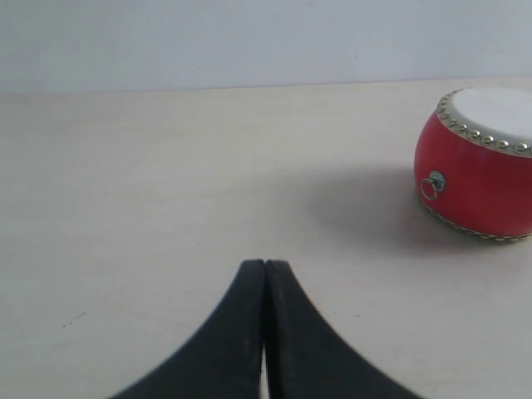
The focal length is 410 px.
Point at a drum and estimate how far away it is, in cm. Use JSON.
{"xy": [478, 166], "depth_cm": 32.3}
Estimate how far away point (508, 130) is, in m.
0.32
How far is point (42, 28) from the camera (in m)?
0.58
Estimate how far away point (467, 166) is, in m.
0.33
